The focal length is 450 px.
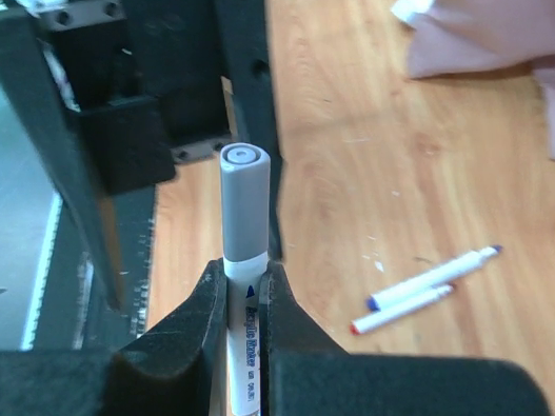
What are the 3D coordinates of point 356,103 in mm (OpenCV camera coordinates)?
(80, -106, 464)

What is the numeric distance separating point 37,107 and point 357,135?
1.054 ft

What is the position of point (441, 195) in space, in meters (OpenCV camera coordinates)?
(0.140, -0.011, 0.390)

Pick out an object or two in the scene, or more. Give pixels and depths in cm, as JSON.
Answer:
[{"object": "blue-tipped pen", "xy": [434, 276], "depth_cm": 34.9}, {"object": "red-tipped pen", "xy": [402, 310], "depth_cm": 34.4}, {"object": "grey-capped pen", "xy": [245, 209], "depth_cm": 11.2}]

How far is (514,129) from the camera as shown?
403mm

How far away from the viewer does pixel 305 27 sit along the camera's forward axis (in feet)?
1.774

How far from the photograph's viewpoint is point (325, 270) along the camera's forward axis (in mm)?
384

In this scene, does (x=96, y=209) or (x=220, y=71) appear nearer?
(x=96, y=209)

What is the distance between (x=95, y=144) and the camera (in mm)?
211

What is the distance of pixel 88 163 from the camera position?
0.194m

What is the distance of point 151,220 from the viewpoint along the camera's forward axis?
458 mm

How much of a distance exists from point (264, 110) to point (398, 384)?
0.170 meters

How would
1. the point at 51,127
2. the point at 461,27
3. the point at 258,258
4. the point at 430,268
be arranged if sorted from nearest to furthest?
the point at 258,258 < the point at 51,127 < the point at 430,268 < the point at 461,27

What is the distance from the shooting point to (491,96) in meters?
0.426

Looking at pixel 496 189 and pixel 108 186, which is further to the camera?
pixel 496 189

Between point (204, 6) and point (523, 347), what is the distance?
0.301 meters

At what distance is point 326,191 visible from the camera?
0.422 metres

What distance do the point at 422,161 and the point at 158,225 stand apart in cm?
26.1
